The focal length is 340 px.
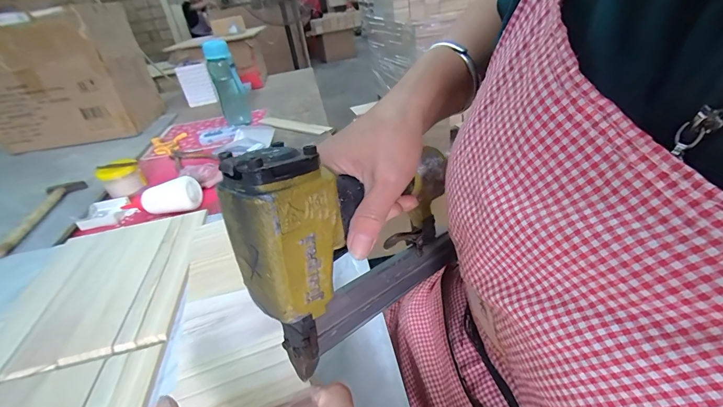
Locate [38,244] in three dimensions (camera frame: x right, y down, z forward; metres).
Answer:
(-0.555, 0.070, 0.591)

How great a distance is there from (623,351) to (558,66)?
0.11 m

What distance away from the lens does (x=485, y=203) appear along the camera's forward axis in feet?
0.56

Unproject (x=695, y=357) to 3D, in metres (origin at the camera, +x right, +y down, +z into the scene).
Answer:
(0.099, 0.046, 0.102)

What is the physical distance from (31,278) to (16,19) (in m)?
0.78

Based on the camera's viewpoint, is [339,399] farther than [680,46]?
Yes

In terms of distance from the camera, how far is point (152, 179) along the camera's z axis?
2.559ft

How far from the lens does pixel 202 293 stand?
35.2 centimetres

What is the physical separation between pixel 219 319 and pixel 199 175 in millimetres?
489

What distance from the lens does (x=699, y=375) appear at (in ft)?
0.33

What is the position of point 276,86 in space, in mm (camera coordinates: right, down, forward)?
(-369, -507, 1492)

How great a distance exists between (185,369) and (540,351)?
0.877ft

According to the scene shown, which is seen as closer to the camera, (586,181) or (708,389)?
(708,389)

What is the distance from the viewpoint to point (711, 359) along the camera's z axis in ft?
0.33

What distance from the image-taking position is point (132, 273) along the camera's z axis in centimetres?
48.2

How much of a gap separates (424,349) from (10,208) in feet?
3.08

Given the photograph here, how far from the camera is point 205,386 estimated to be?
266 mm

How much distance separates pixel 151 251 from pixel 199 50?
1.12 meters

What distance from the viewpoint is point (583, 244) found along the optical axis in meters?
0.13

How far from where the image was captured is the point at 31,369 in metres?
0.37

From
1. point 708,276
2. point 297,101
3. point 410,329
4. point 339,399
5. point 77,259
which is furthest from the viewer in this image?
point 297,101

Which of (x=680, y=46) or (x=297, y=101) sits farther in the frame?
(x=297, y=101)

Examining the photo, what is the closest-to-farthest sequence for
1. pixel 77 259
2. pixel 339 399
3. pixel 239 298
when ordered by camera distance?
1. pixel 339 399
2. pixel 239 298
3. pixel 77 259
